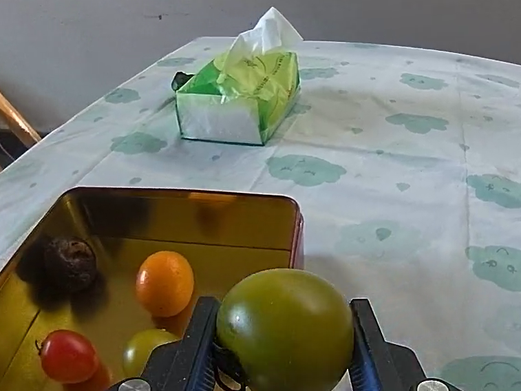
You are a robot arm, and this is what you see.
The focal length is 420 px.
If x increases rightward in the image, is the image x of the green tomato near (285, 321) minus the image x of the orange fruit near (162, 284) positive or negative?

positive

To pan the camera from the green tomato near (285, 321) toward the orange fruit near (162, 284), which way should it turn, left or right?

left

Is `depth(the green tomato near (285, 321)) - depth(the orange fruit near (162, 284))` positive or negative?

negative

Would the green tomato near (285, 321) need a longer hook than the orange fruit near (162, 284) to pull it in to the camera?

no

